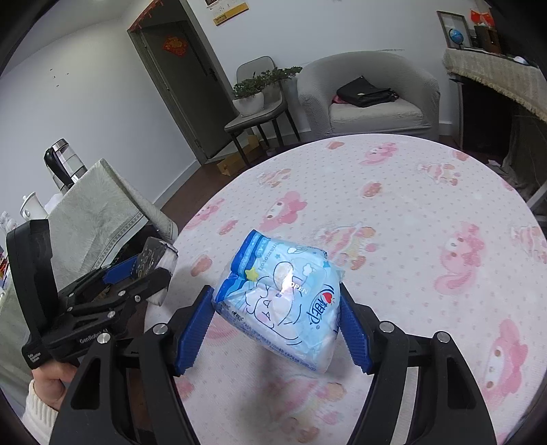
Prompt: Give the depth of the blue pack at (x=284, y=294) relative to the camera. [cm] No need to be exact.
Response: Roughly 10 cm.

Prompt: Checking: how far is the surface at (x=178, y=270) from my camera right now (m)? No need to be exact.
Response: Looks like 0.25 m.

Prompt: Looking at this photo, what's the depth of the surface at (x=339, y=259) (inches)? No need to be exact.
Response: I'd estimate 7 in.

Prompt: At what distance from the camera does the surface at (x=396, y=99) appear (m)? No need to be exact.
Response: 0.84 m.

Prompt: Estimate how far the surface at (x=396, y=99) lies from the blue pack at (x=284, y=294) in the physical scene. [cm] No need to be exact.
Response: 126 cm or so.

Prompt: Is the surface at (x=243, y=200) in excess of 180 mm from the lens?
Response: Yes

